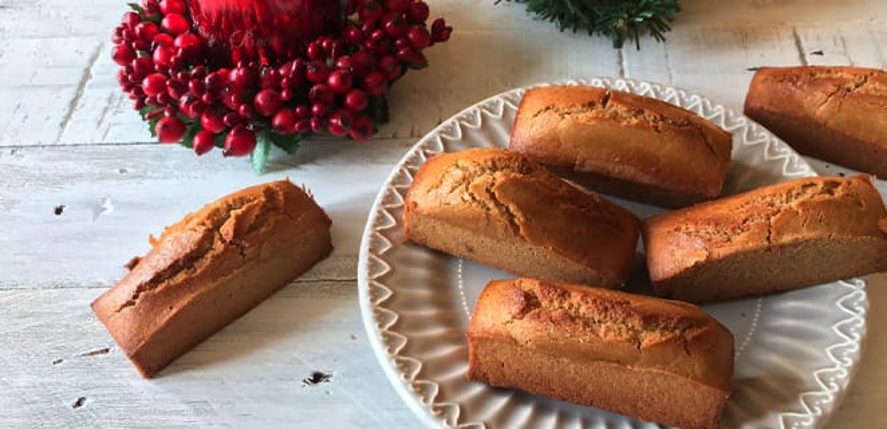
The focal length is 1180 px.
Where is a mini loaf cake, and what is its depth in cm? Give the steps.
Position in the image: (213, 270)
Edge pixels: (114, 337), (315, 203)
Apparent span = sqrt((315 - 114)^2 + (337 - 203)^2) = 242 px
Physical span: about 8.5 cm
Depth = focal length * physical span / apparent span = 1180 * 8.5 / 242 = 41.4 cm
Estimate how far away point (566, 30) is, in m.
0.541
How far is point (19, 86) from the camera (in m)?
0.533
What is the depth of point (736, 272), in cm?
40.2
